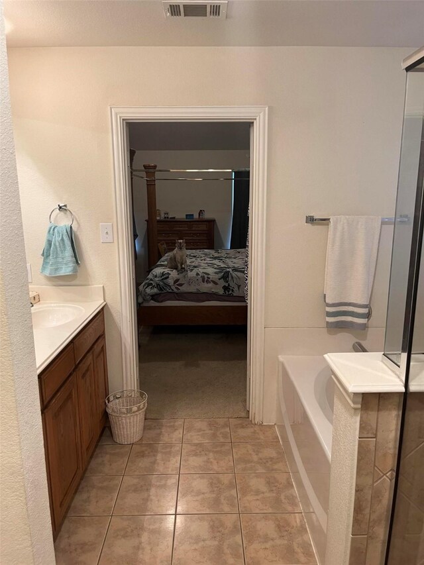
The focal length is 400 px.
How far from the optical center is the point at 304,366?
2496 millimetres

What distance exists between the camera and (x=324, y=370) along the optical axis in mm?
2439

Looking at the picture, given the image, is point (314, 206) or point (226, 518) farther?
point (314, 206)

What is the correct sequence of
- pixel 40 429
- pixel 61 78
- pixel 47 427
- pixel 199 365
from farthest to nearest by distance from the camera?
pixel 199 365 > pixel 61 78 > pixel 47 427 > pixel 40 429

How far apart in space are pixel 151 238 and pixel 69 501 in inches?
190

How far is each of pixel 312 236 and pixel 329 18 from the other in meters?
1.14

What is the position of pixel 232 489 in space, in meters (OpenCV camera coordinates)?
(0.11, 1.10, 2.14)

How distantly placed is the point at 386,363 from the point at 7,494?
1.11 metres

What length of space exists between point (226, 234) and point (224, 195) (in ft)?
2.22

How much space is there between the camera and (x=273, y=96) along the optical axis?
2.36 metres

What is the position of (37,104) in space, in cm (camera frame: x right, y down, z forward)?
(-102, -104, 236)

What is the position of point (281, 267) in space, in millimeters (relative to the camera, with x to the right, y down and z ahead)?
(442, -96, 2561)

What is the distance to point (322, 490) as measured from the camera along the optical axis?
168 cm

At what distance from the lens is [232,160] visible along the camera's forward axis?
6.78m

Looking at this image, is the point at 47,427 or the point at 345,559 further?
the point at 47,427

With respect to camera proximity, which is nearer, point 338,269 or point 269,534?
point 269,534

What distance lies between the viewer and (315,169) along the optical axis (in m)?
2.44

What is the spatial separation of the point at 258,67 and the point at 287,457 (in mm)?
2268

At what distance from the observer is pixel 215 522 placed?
6.32 ft

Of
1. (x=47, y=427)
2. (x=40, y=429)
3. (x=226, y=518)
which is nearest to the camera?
(x=40, y=429)

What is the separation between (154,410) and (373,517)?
1.93m

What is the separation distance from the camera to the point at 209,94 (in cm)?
236

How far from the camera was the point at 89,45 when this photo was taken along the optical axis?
227 centimetres
